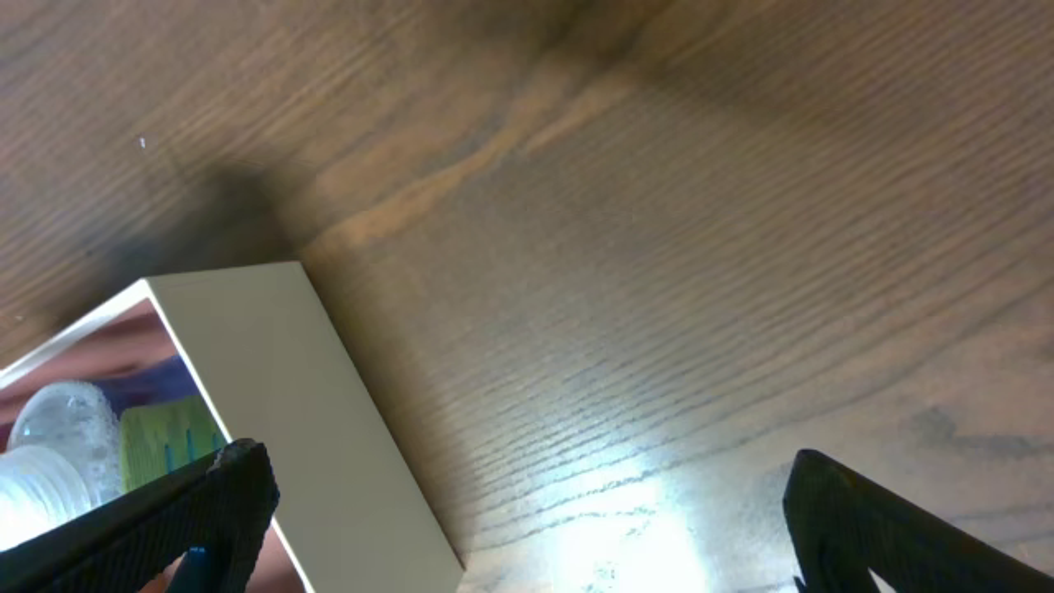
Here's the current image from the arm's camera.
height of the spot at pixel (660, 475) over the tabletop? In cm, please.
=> approx. 0.0 centimetres
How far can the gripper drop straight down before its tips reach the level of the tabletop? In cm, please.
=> approx. 16.1 centimetres
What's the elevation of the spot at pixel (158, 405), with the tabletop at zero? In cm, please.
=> approx. 7.6 centimetres
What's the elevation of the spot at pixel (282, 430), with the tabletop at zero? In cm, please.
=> approx. 6.9 centimetres
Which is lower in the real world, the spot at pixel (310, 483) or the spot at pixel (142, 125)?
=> the spot at pixel (142, 125)
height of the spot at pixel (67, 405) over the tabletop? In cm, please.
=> approx. 10.0 centimetres
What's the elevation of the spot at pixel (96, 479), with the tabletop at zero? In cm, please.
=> approx. 10.5 centimetres
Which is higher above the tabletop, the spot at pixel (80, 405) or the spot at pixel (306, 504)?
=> the spot at pixel (80, 405)
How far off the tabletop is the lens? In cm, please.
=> approx. 24.9 centimetres
